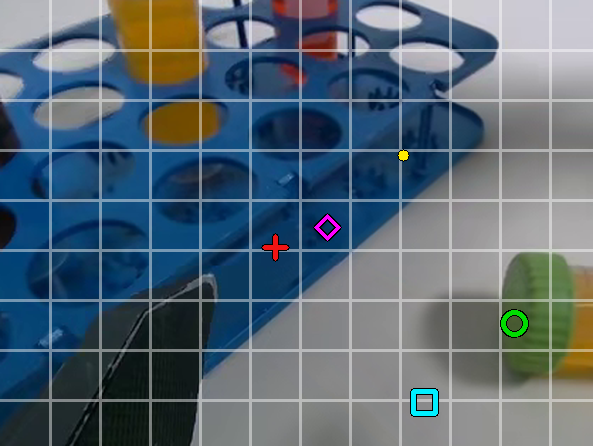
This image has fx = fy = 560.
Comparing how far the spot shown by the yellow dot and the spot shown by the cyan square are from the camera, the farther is the spot shown by the yellow dot.
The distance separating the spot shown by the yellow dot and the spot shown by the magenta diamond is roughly five centimetres.
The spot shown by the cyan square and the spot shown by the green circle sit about three centimetres from each other.
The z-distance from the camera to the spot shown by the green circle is fifteen centimetres.
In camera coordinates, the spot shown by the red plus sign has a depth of seventeen centimetres.
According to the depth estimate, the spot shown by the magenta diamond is twenty centimetres from the camera.
